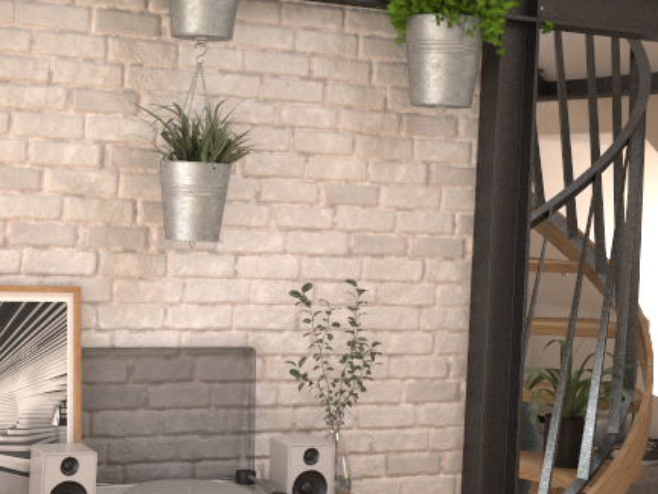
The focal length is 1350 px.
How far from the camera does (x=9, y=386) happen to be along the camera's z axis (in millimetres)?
3394

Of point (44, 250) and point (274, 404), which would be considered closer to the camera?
point (44, 250)

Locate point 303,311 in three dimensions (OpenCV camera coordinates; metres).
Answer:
(-0.07, 0.18, 3.84)

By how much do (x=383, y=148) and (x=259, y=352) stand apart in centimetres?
69

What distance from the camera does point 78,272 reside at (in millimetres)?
3536

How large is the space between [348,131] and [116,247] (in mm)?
763

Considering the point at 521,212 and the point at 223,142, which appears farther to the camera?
the point at 521,212

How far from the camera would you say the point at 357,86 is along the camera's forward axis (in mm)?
3876

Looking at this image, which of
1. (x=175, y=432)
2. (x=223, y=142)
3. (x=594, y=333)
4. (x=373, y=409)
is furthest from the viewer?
(x=594, y=333)

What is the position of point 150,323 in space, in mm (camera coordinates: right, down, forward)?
(-483, 207, 3634)

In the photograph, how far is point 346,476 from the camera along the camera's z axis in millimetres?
3718

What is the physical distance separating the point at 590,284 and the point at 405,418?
17.1 feet

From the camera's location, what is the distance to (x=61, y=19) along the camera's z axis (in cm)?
347

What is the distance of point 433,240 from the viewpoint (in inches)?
158

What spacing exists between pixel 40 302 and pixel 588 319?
2.88 m

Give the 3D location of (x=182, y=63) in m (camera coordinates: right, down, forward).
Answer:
(-0.40, -0.50, 3.63)

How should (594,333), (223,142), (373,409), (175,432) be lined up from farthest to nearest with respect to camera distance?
(594,333), (373,409), (175,432), (223,142)

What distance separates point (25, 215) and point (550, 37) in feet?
12.6

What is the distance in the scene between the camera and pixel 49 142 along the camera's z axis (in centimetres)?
348

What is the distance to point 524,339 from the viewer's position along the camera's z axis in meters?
4.07

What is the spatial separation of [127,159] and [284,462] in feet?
2.95

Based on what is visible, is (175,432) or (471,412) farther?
(471,412)

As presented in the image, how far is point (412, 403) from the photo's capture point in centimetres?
402
